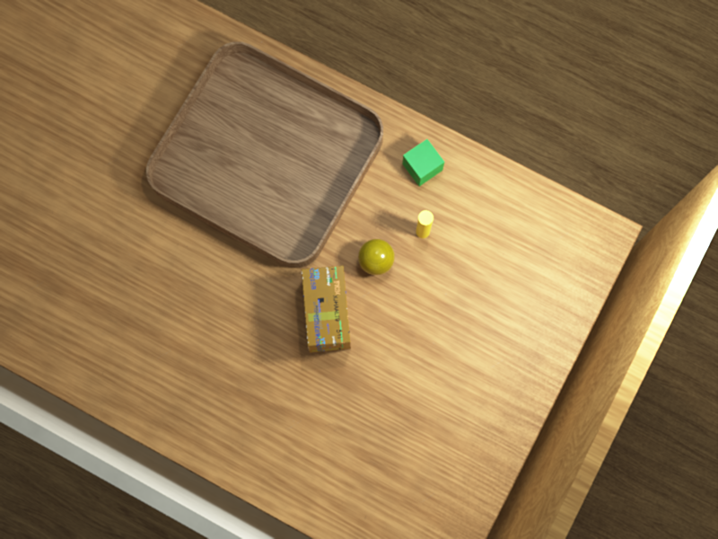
**Question:** Along the viewing direction, how far away is the cube seen at column 423, row 163? (Unit: cm)
**Answer:** 180 cm

**Question:** Tell me the distance between the camera and pixel column 407, row 127. (Unit: cm)
**Answer:** 186 cm

**Question:** Which of the two, pixel column 234, row 4 or the box seen at column 326, row 309, is further from the camera?
**Answer:** pixel column 234, row 4

**Question:** Is it pixel column 550, row 3 or the tray seen at column 266, row 154 that's farther from the camera?
**Answer:** pixel column 550, row 3

**Question:** Please estimate how far the tray seen at column 266, row 154 lies from pixel column 242, row 149. (Unit: cm)
**Answer:** 4 cm

